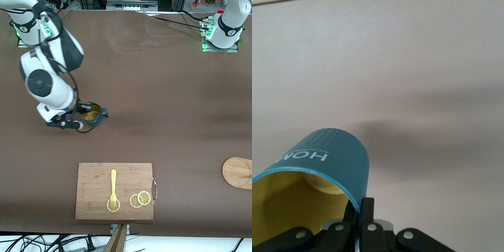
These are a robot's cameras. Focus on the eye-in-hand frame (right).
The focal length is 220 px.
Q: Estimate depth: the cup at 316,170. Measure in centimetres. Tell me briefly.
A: From the viewpoint of this photo, the cup at 316,170 is 12.9 centimetres away.
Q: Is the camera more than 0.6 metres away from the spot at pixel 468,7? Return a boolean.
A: false
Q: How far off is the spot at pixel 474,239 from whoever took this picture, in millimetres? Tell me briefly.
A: Along the camera's viewing axis, the spot at pixel 474,239 is 365 millimetres out.
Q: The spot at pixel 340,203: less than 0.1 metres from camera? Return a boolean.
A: false
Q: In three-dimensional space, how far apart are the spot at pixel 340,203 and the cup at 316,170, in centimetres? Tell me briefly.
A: The distance separating the spot at pixel 340,203 and the cup at 316,170 is roughly 10.3 centimetres.
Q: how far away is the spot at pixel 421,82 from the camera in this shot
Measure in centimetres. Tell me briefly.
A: The depth of the spot at pixel 421,82 is 29.9 centimetres.
